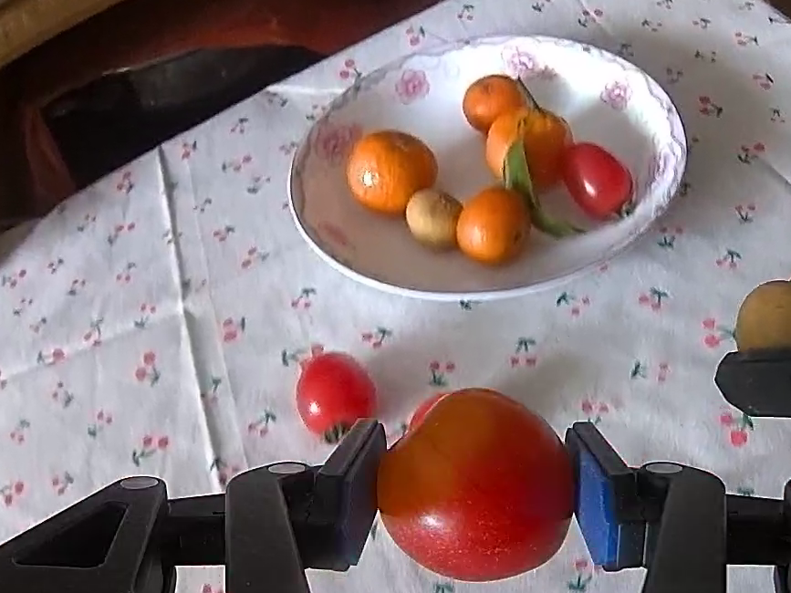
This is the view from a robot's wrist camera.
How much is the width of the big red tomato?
About 3.8cm.
